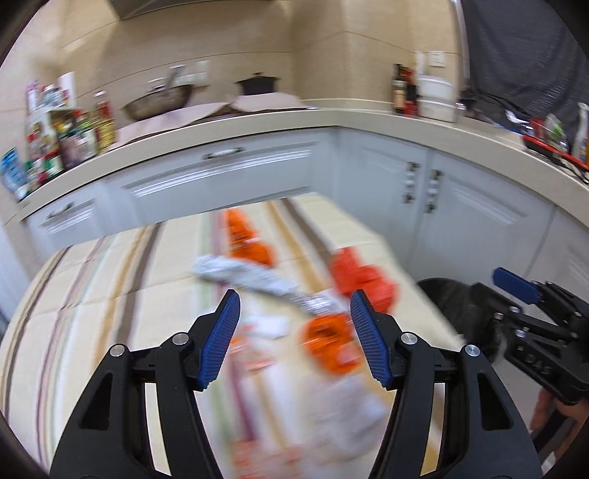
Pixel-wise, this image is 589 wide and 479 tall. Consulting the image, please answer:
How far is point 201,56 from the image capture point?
2.681ft

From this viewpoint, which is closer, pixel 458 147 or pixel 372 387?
pixel 372 387

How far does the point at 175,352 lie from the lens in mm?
66

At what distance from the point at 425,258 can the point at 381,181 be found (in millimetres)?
270

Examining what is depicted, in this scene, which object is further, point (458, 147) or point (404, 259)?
point (404, 259)

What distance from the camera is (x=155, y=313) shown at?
0.778ft

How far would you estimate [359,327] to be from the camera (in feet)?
0.317

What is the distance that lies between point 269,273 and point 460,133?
464 mm

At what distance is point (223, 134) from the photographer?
59.7cm

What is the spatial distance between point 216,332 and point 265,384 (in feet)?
0.411

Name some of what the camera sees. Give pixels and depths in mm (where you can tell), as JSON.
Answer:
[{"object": "crumpled silvery wrapper", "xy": [251, 276], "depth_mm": 257}, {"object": "striped tablecloth", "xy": [91, 295]}]

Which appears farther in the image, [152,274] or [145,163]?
[145,163]

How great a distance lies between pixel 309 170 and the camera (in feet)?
2.656

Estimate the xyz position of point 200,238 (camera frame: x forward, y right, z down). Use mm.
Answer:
(379, -166, -1)

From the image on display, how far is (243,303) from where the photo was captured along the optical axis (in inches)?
9.99

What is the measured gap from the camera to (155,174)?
57.0 centimetres

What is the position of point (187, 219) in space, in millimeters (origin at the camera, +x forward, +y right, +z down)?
(449, -227, -43)

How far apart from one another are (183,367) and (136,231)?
1.563 feet
